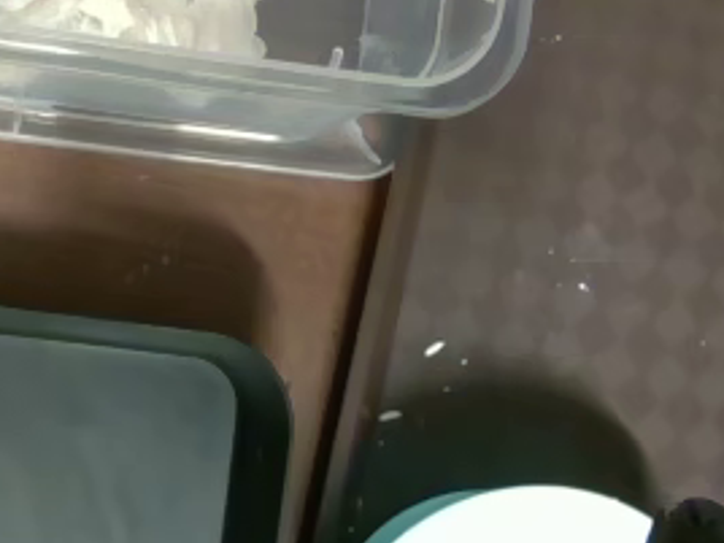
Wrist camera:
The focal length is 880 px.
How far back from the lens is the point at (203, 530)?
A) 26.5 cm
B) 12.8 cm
A
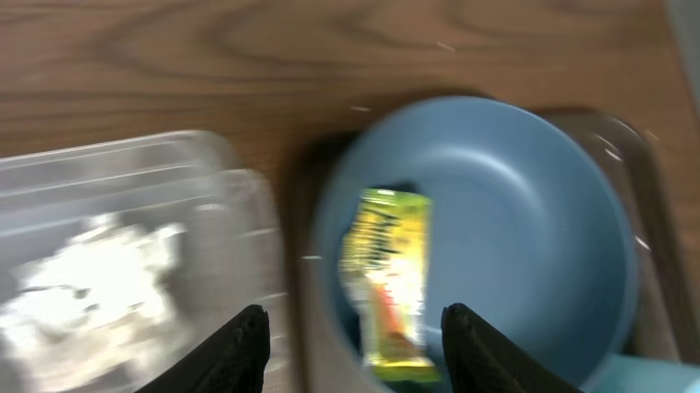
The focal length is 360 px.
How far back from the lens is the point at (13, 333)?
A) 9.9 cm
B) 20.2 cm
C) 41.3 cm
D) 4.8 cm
B
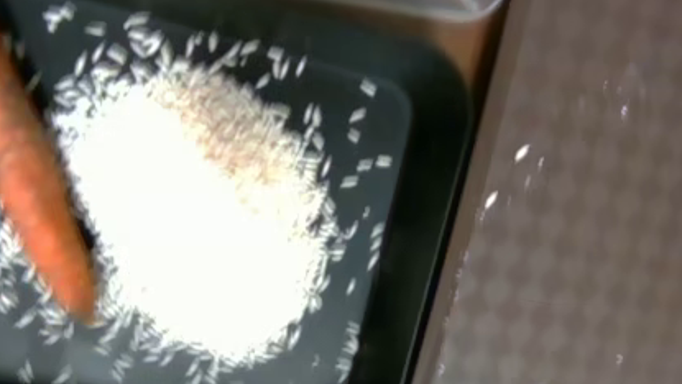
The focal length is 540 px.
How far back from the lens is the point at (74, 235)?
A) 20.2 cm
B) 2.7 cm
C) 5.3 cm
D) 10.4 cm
A
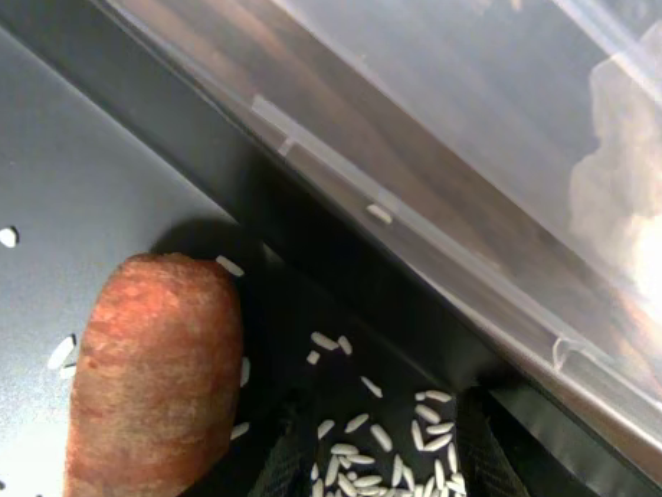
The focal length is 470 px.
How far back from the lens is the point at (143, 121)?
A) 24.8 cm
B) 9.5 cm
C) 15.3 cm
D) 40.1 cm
B
